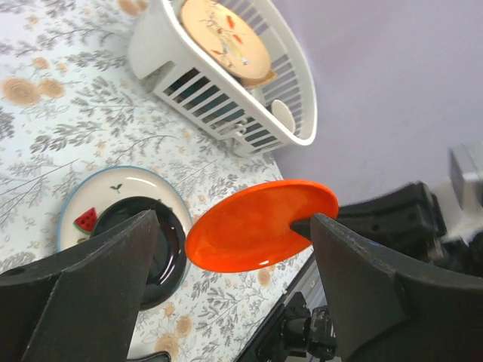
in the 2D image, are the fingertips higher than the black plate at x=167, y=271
Yes.
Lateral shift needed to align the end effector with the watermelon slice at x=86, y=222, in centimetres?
Close to 19.4 centimetres left.
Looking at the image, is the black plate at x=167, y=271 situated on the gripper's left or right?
Left, no doubt.
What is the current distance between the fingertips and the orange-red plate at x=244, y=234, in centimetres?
16.1 centimetres, roughly.
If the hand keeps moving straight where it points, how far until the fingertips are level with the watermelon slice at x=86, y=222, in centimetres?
12.4 centimetres in the pointing direction.
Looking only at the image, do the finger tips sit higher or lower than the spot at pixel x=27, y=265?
In the image, the finger tips appear higher than the spot at pixel x=27, y=265.
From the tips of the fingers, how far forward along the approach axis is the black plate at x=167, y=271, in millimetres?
93 millimetres more.
